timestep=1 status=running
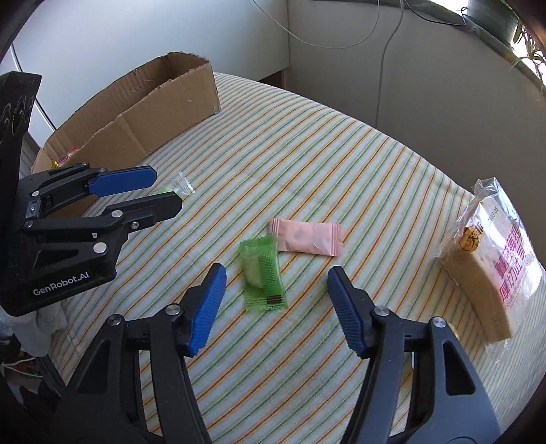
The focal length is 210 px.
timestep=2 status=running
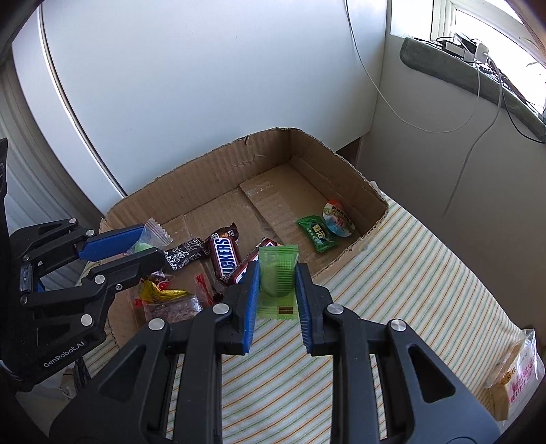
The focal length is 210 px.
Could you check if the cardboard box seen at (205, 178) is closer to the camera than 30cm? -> yes
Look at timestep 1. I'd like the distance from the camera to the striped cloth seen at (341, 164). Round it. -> 16cm
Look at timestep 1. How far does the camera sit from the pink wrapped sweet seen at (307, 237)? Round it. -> 13cm
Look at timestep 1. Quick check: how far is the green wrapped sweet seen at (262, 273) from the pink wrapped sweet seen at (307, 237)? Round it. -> 4cm
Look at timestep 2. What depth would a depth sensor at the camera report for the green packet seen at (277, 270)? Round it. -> 12cm
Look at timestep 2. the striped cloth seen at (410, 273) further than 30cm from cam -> no
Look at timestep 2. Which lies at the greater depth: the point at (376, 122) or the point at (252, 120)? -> the point at (376, 122)
